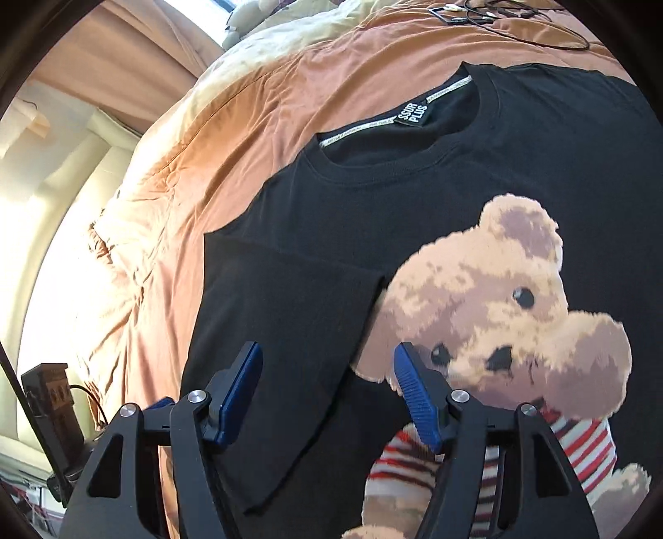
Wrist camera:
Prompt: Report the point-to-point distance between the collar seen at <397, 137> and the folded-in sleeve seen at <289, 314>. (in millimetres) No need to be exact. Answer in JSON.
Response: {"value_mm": 168}

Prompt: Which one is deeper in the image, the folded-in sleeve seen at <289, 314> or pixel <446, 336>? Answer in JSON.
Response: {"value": "folded-in sleeve seen at <289, 314>"}

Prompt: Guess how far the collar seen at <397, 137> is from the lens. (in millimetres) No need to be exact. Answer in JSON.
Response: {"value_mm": 187}

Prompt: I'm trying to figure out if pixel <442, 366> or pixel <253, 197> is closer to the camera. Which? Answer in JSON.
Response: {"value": "pixel <442, 366>"}

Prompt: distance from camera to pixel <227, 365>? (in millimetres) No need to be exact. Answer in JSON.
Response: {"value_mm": 211}

